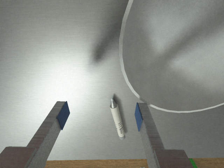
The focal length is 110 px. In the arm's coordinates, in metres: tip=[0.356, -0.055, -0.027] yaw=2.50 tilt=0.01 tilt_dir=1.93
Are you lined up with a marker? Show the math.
Marker: pixel (117, 119)
Where the gripper would land: (104, 82)
Gap right in the picture ≈ 0.023 m
Gap up in the picture ≈ -0.070 m
Picture right, in the arm's axes = (cos(yaw), sin(yaw)) = (cos(2.50), sin(2.50)) = (-0.801, 0.598)
Picture up, in the arm's axes = (-sin(yaw), cos(yaw)) = (-0.598, -0.801)
Move = gap right × picture right + gap up × picture up = 0.023 × (-0.801, 0.598) + (-0.070) × (-0.598, -0.801) = (0.023, 0.070) m
New position = tip + move = (0.356, -0.055) + (0.023, 0.070) = (0.379, 0.015) m
Distance to move = √(0.023² + 0.070²) = 0.074 m
Lined up (within 0.02 m)? 0.074 ≥ 0.02, so no
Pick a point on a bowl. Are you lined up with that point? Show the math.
Bowl: pixel (174, 53)
Where the gripper would land: (104, 82)
Gap right in the picture ≈ 0.094 m
Gap up in the picture ≈ 0.050 m
Picture right, in the arm's axes = (cos(yaw), sin(yaw)) = (cos(2.50), sin(2.50)) = (-0.801, 0.598)
Picture up, in the arm's axes = (-sin(yaw), cos(yaw)) = (-0.598, -0.801)
Move = gap right × picture right + gap up × picture up = 0.094 × (-0.801, 0.598) + 0.050 × (-0.598, -0.801) = (-0.105, 0.016) m
New position = tip + move = (0.356, -0.055) + (-0.105, 0.016) = (0.251, -0.039) m
Distance to move = √((-0.105)² + 0.016²) = 0.106 m
Lined up (within 0.02 m)? 0.106 ≥ 0.02, so no
